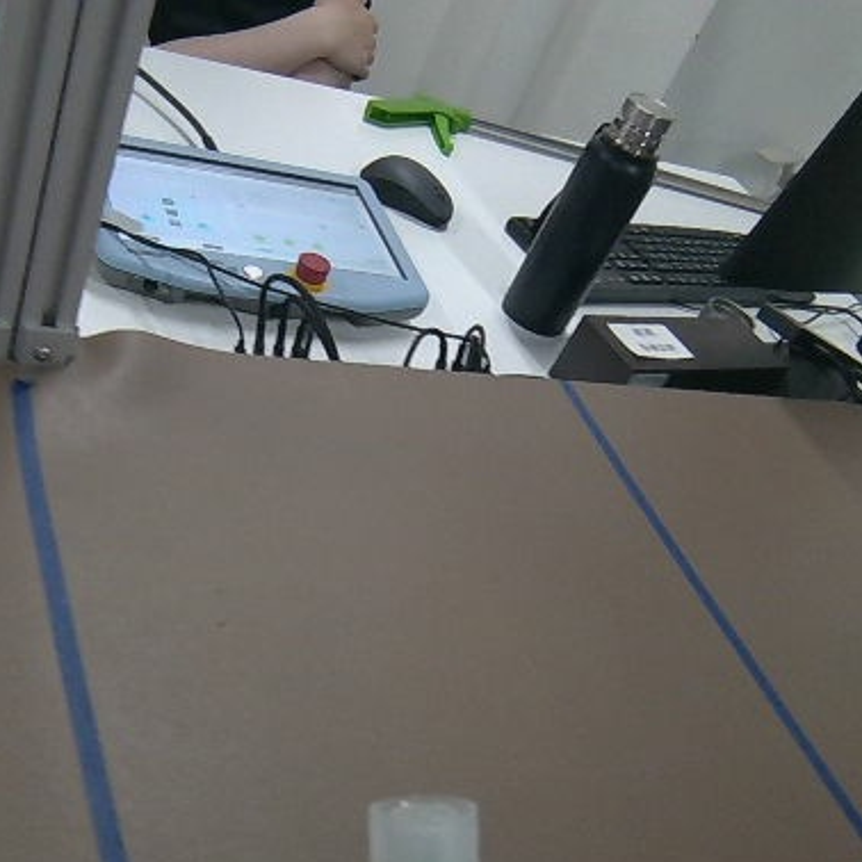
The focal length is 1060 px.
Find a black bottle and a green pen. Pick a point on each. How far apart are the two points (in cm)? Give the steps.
Black bottle: at (614, 169), depth ≈ 94.1 cm
Green pen: at (423, 835), depth ≈ 15.5 cm
Difference in the image plane ≈ 44.0 cm
Depth difference = 94.1 - 15.5 = 78.6 cm
Distance = sqrt(difference in the image plane^2 + depth difference^2) = sqrt(44.0^2 + 78.6^2) = 90.1 cm
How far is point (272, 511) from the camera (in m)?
0.572
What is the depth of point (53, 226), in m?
0.527
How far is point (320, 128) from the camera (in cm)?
120.4
